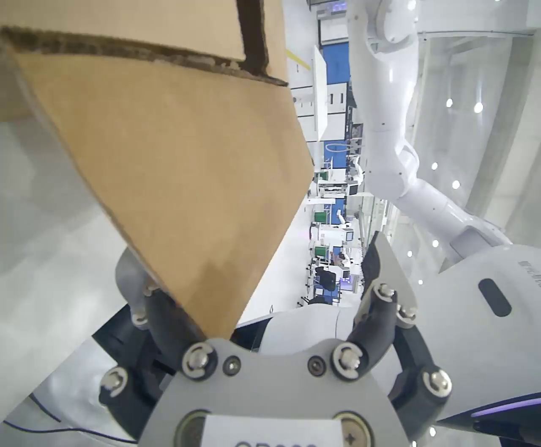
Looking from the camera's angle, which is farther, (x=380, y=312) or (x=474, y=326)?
(x=474, y=326)

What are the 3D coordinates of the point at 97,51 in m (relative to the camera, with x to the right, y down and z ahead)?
(-0.061, -0.060, 0.064)

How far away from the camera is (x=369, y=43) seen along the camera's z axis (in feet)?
0.886

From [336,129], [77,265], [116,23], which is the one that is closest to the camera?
[116,23]

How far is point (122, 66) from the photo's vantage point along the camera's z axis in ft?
0.236

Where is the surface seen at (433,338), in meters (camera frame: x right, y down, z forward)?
(0.245, 0.176, 0.293)

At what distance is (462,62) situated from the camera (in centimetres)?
395.6

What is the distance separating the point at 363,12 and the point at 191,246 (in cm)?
38.1

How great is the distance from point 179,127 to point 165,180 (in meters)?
0.030

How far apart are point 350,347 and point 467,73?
21.599 feet

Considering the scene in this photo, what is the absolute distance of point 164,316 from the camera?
7.1cm

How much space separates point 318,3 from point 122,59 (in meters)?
5.486

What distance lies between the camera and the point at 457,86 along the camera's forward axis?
420.1 centimetres

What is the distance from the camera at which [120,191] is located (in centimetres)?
6.9

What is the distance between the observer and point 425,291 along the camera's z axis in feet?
1.189

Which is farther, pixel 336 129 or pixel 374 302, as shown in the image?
pixel 336 129

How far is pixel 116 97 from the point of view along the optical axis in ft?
0.229

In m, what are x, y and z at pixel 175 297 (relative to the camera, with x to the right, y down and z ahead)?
(-0.039, 0.029, 0.079)

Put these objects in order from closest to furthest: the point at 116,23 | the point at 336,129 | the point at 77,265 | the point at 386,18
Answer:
the point at 116,23
the point at 77,265
the point at 386,18
the point at 336,129

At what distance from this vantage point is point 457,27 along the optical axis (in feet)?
9.476

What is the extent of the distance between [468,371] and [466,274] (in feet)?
0.498

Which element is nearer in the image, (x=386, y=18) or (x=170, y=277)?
(x=170, y=277)

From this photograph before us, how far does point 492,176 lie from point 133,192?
570.7cm
